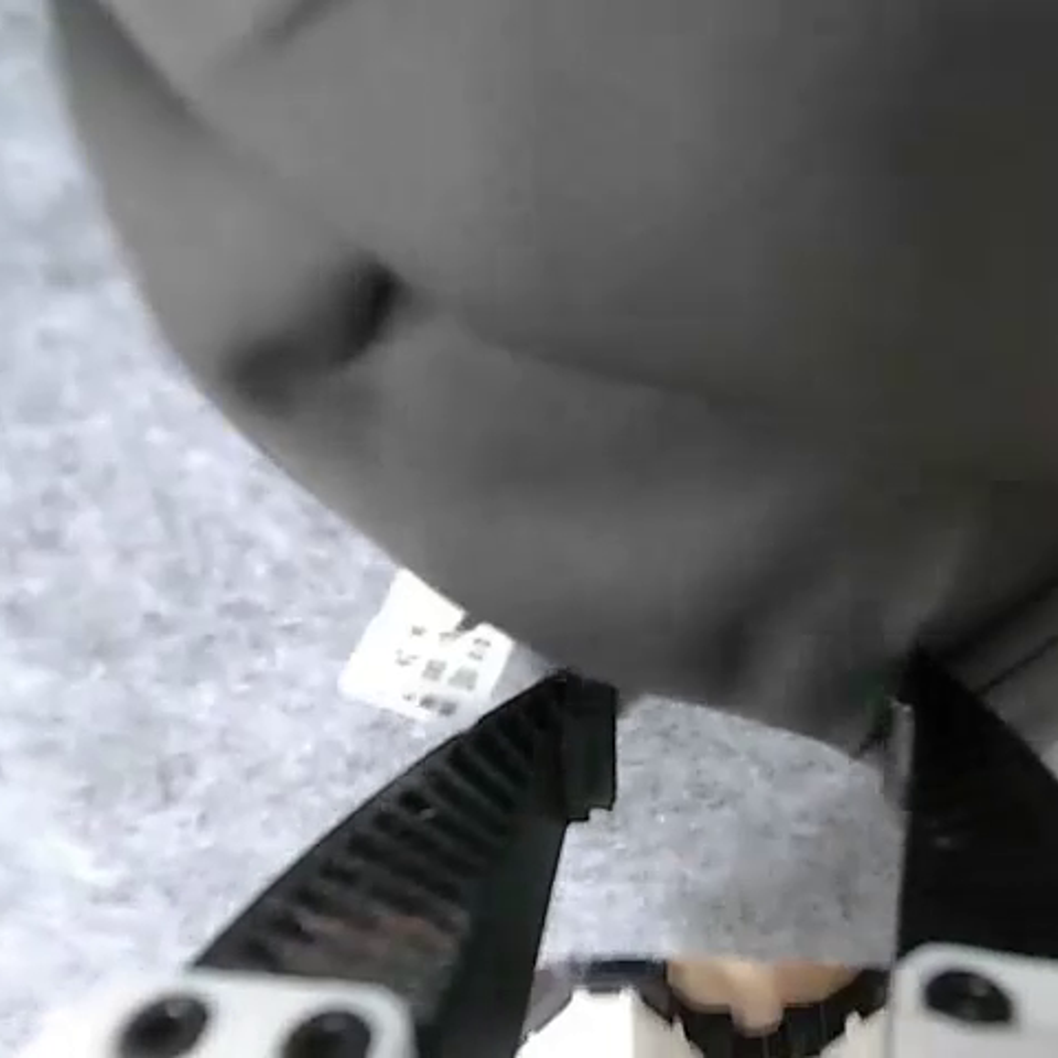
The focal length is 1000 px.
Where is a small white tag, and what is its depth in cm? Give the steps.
Position in the image: (426, 651)
Edge pixels: (368, 628), (490, 693)
Apparent size = √((490 - 368)² + (693 - 628)²) = 138 px
Real size ≈ 1.7 cm
Depth = focal length · real size / apparent size = 1000 · 1.7 / 138 = 12.3 cm
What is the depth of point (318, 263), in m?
0.090
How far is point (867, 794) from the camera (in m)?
0.137
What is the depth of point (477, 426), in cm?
10.2
